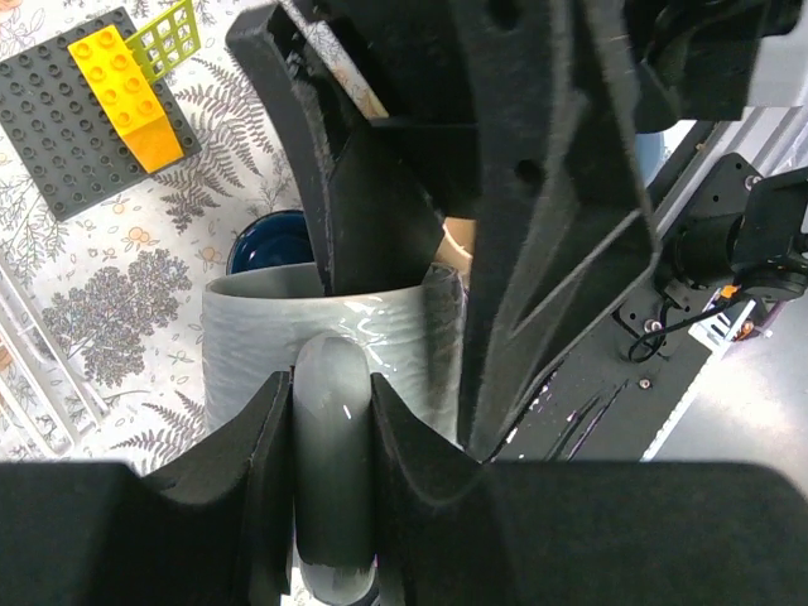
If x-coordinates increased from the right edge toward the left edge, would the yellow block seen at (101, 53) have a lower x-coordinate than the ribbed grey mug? no
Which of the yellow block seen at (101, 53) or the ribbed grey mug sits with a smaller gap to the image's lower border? the ribbed grey mug
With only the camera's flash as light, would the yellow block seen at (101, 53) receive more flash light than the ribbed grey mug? no
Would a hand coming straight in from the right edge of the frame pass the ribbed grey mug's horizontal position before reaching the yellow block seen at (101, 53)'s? yes
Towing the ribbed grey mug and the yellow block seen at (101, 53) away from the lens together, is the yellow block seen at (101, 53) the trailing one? no
